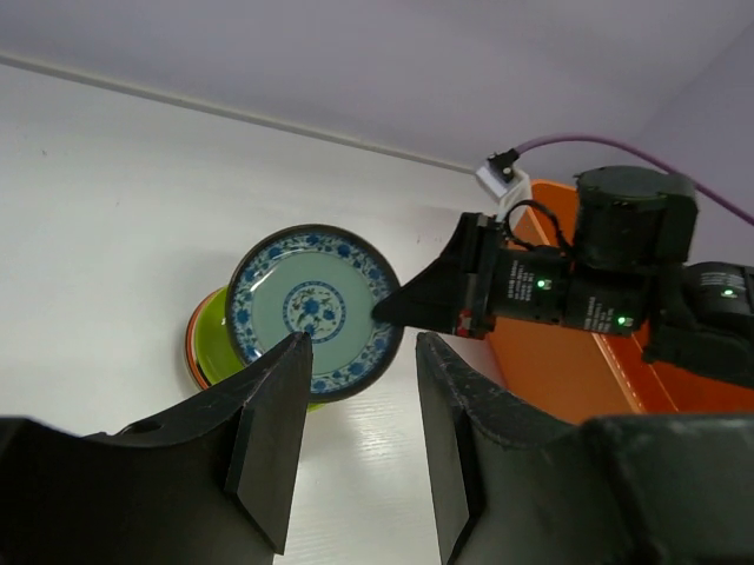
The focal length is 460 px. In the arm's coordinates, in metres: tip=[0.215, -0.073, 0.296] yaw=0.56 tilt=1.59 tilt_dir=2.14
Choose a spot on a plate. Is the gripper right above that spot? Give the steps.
Plate: pixel (312, 279)
Where the gripper would land: (212, 528)
Error right in the picture ≈ 0.028 m
Error up in the picture ≈ 0.180 m
Picture right, in the arm's axes = (cos(yaw), sin(yaw)) = (cos(0.56), sin(0.56)) = (0.847, 0.531)
Picture up, in the arm's axes = (-sin(yaw), cos(yaw)) = (-0.531, 0.847)
Move = error right × picture right + error up × picture up = 0.028 × (0.847, 0.531) + 0.180 × (-0.531, 0.847) = (-0.072, 0.167) m
New position = tip + move = (0.215, -0.073) + (-0.072, 0.167) = (0.143, 0.094) m
Length of the move = √((-0.072)² + 0.167²) = 0.182 m
Lined up (within 0.02 m)? 0.182 ≥ 0.02, so no
